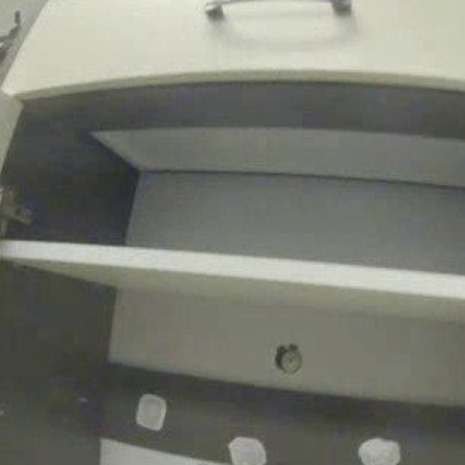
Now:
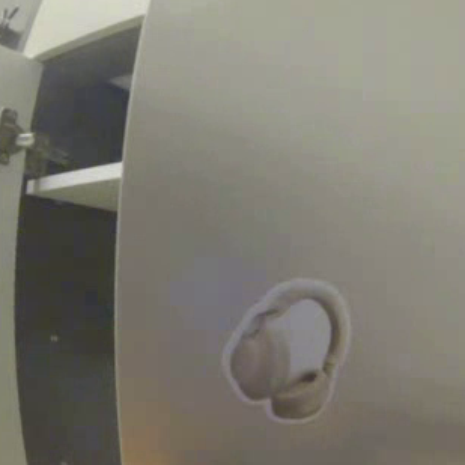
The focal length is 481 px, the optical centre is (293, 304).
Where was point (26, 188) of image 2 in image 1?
out of view
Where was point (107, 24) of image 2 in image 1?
[107, 77]
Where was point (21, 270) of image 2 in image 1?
out of view
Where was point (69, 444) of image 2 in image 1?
out of view
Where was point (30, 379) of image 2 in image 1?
out of view
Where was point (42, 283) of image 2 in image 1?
out of view
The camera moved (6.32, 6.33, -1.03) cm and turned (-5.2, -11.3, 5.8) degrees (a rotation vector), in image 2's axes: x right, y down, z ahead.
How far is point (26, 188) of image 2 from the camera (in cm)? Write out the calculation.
In image 1: out of view, so can't triangulate
Estimated depth ≈ 41.6 cm
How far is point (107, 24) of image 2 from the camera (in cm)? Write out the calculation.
In image 1: (107, 77)
Lens distortion: too large to triangulate
Estimated depth ≈ 35.6 cm
